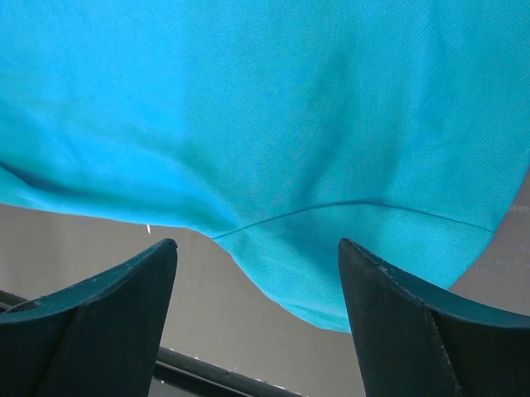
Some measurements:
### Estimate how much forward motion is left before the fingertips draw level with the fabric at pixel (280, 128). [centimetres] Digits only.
8.8

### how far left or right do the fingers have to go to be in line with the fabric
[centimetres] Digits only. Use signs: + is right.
+1.4

